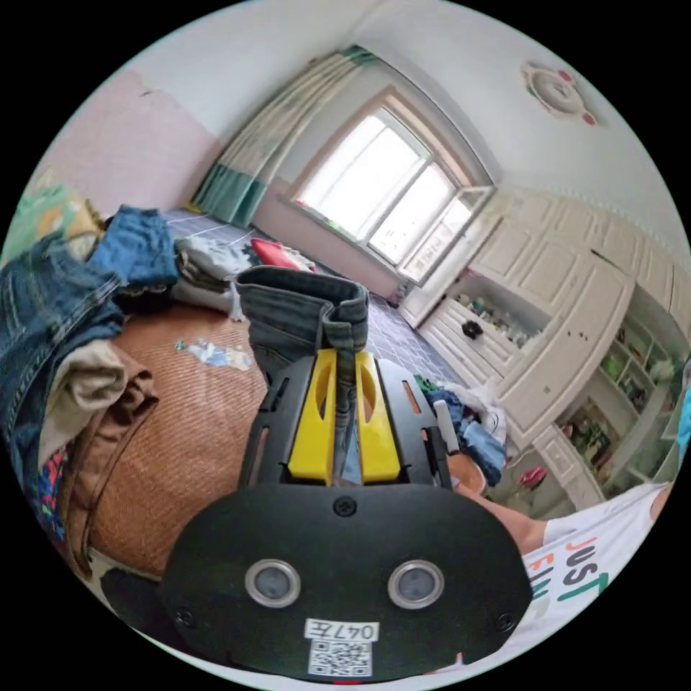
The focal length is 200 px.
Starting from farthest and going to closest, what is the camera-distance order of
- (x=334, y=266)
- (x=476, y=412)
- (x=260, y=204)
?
(x=334, y=266) > (x=260, y=204) > (x=476, y=412)

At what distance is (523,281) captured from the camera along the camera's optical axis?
2.137m

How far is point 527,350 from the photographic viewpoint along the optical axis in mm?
1985

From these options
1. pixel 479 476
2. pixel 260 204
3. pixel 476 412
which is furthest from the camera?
pixel 260 204

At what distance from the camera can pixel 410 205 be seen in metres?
3.447

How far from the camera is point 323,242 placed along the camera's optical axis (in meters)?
3.197

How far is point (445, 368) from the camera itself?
284.6 cm

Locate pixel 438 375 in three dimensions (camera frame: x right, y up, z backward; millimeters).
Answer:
(1175, -313, -2437)

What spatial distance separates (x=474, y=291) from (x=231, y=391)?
13.384 ft

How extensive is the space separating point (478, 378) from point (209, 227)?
3783 mm

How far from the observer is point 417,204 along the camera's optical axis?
136.40 inches

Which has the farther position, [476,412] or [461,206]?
[461,206]

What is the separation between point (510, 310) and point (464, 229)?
5.685 ft

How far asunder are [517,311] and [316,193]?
3889 mm

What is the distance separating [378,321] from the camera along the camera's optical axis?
273.9cm

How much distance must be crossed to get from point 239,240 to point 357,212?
249.1cm

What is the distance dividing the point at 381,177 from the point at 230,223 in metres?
2.852

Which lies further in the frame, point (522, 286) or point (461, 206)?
point (461, 206)

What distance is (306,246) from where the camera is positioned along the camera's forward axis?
10.367 feet

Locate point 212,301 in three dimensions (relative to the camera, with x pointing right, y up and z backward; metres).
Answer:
(-0.586, 0.216, -0.754)

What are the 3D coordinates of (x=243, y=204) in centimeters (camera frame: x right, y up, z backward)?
(-143.3, 202.8, -214.4)

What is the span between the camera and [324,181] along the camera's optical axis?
2.770 m
